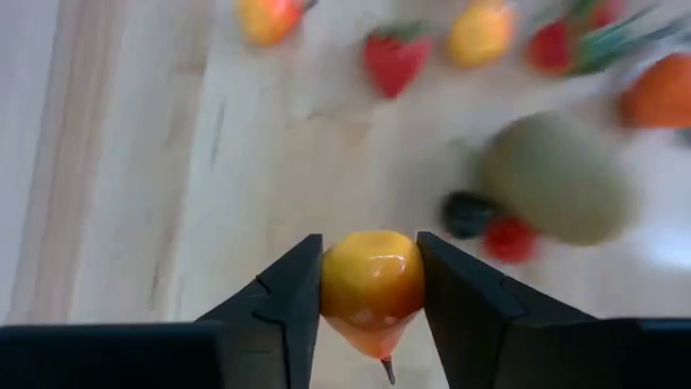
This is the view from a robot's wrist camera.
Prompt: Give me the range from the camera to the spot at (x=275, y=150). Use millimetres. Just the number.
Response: 179

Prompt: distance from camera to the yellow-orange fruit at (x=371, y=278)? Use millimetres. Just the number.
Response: 88

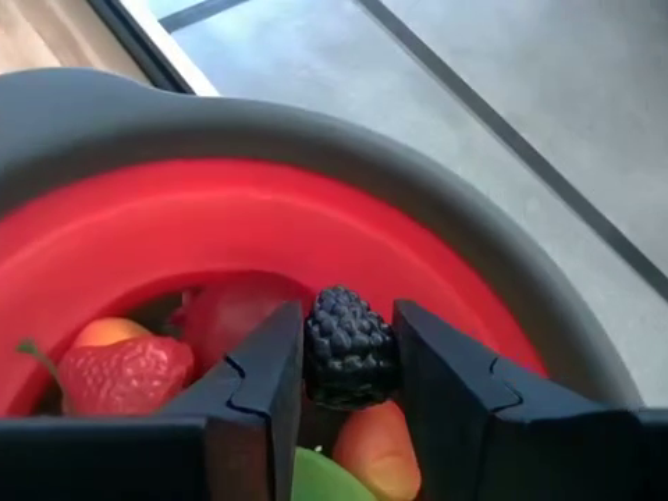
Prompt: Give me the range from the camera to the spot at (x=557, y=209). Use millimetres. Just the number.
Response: 1461

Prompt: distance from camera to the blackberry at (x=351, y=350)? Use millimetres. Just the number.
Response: 97

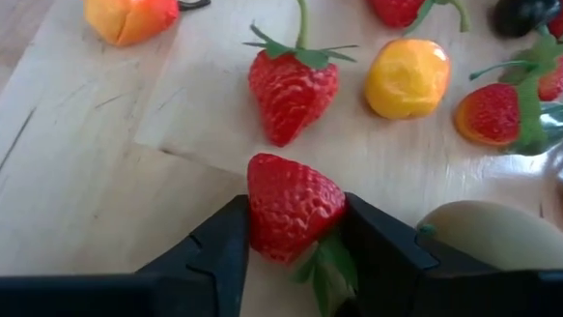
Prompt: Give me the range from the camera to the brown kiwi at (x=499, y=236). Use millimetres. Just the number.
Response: 88

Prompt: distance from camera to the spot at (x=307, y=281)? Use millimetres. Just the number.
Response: 111

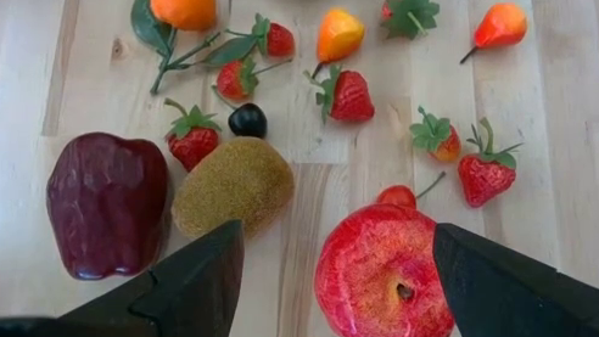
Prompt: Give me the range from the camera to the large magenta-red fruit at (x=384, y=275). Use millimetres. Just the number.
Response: 184

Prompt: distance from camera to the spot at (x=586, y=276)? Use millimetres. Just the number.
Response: 239

